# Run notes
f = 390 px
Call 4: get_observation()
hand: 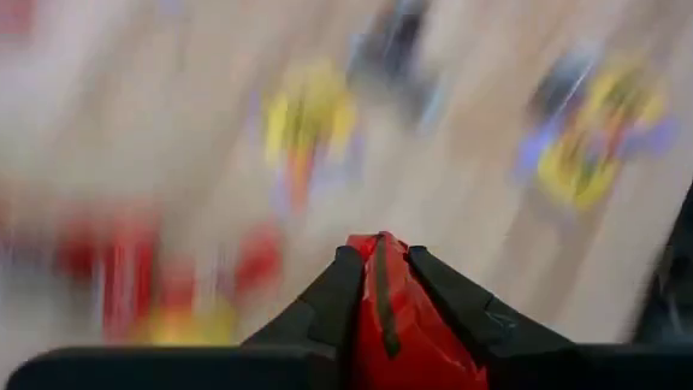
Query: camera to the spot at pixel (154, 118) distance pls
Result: It's 29.6cm away.
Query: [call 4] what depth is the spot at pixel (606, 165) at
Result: I'd say 34.1cm.
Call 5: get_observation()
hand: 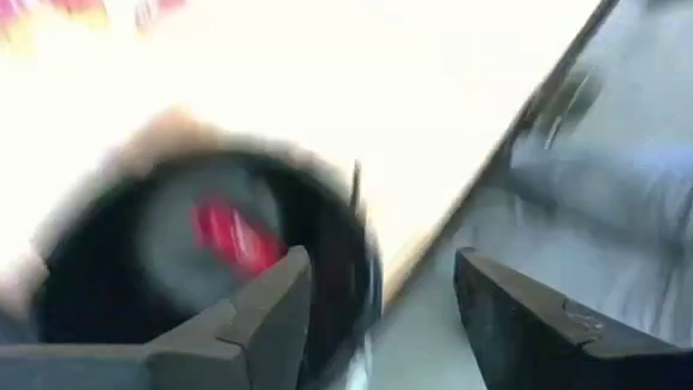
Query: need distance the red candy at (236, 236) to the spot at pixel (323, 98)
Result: 15.2cm
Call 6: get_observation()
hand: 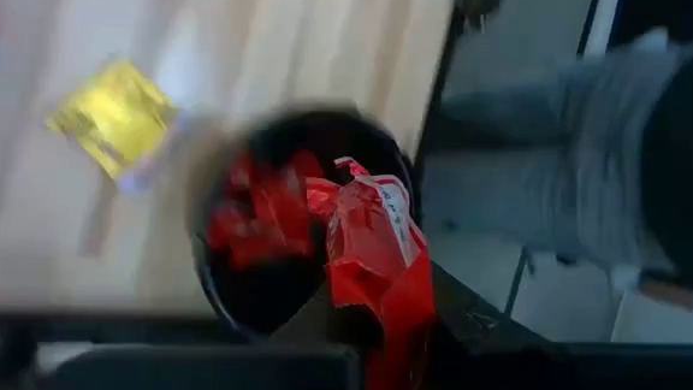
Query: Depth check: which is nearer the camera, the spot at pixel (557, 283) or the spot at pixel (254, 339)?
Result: Looks like the spot at pixel (254, 339).
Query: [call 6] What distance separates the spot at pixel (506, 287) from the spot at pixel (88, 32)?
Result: Straight line: 216.8cm.
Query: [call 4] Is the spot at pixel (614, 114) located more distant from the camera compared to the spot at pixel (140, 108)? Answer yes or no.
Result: yes
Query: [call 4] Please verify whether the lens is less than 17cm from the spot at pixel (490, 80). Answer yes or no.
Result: no
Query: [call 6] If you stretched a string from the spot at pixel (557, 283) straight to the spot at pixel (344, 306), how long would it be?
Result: approx 239.7cm
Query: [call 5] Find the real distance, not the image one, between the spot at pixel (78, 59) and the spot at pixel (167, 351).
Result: 32.0cm
